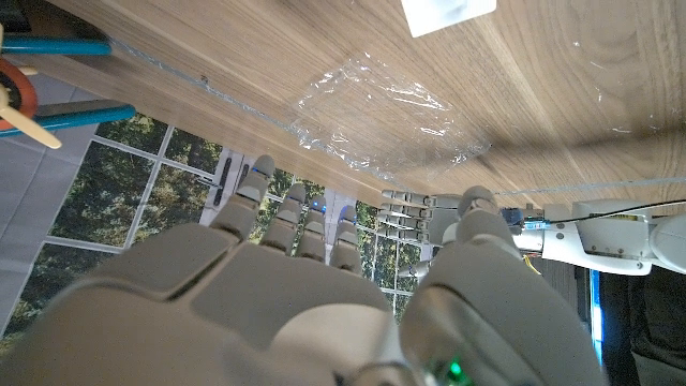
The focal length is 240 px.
estimated 3D distance, the point at 623,27 to the point at 403,257 (millimeters) = 908
the point at 147,82 range from camera (millimeters) = 412
farther from lens, the point at 611,186 or the point at 531,91 = point at 611,186
depth of the point at 403,257 (millimeters) = 1030
camera range to the point at 623,27 (millimeters) = 195
distance the point at 526,195 to the point at 531,91 (millimeters) = 360
